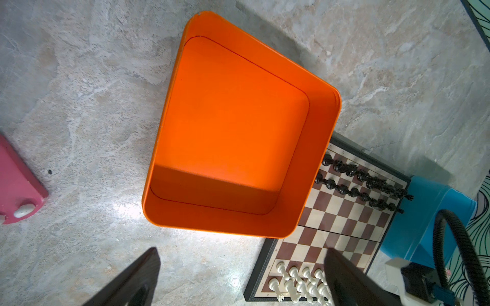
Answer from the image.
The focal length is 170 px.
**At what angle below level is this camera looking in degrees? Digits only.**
66

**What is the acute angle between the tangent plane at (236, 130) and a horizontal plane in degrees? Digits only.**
1

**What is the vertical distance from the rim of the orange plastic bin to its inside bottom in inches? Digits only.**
2.1

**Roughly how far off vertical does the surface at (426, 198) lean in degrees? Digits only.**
7

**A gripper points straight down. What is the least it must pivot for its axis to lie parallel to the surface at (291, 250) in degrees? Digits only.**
89

